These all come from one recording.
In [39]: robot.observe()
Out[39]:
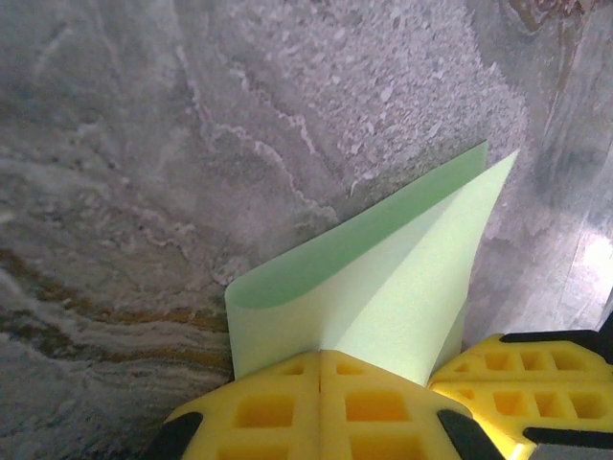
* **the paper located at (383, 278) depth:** 4.0 inches
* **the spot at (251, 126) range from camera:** 2.4 inches
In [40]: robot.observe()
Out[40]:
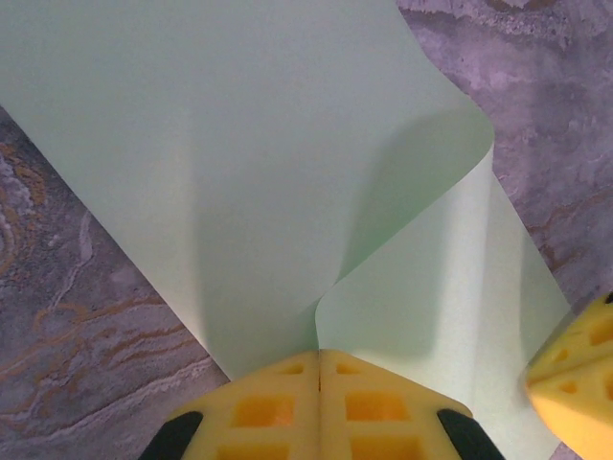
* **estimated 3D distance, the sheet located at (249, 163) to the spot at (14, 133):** 1.9 inches
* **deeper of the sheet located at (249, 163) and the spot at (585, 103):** the spot at (585, 103)
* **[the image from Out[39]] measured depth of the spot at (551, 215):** 7.6 inches
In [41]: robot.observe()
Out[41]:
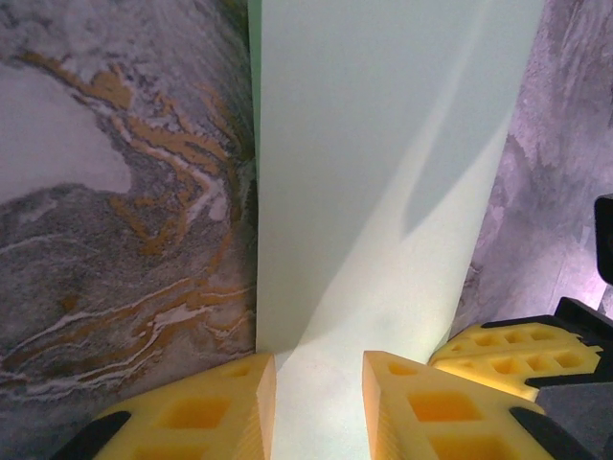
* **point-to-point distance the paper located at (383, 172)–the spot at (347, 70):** 1.2 inches
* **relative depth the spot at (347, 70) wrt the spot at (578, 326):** -4.1 inches
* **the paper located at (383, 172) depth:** 3.9 inches
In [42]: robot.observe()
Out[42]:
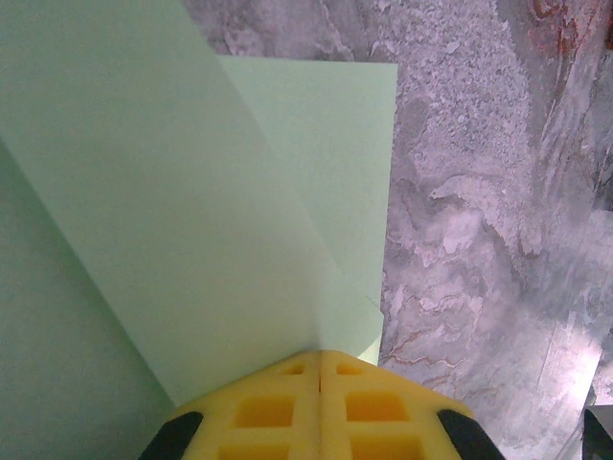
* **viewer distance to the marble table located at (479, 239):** 5.5 inches
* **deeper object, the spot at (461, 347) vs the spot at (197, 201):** the spot at (461, 347)
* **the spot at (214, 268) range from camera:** 2.6 inches
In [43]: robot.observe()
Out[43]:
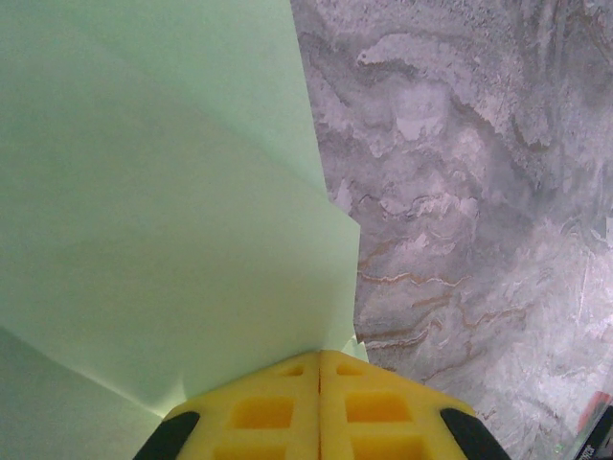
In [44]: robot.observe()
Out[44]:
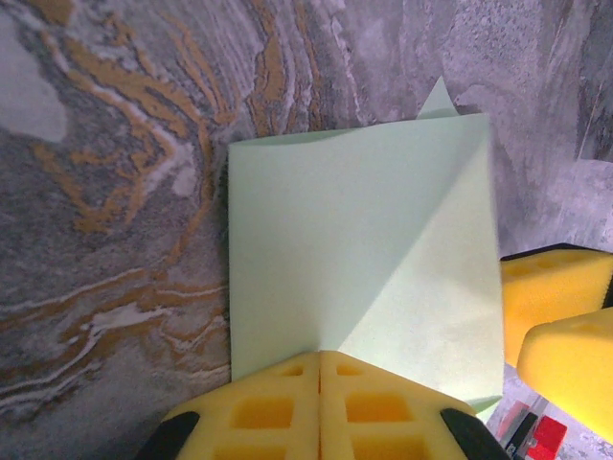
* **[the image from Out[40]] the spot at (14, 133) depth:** 2.9 inches
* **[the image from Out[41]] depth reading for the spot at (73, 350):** 2.4 inches
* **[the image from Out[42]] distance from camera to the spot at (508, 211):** 6.0 inches
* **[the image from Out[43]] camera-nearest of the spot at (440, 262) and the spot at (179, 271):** the spot at (179, 271)
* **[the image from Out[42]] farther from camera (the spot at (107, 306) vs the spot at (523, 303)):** the spot at (523, 303)
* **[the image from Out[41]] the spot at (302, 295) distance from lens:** 3.6 inches
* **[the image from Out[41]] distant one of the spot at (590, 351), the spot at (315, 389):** the spot at (590, 351)
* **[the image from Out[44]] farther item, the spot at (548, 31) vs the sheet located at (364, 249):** the spot at (548, 31)
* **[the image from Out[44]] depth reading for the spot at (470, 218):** 4.8 inches
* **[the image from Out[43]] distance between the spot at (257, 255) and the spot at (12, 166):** 1.6 inches
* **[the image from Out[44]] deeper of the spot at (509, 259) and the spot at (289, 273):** the spot at (509, 259)
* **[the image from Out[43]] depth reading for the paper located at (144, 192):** 2.3 inches
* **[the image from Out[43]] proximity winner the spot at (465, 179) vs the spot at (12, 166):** the spot at (12, 166)
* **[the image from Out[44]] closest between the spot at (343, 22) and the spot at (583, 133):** the spot at (343, 22)
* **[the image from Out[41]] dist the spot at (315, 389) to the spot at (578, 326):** 5.9 inches
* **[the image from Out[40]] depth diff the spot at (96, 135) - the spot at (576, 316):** -2.0 inches
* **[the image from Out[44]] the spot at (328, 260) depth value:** 3.3 inches
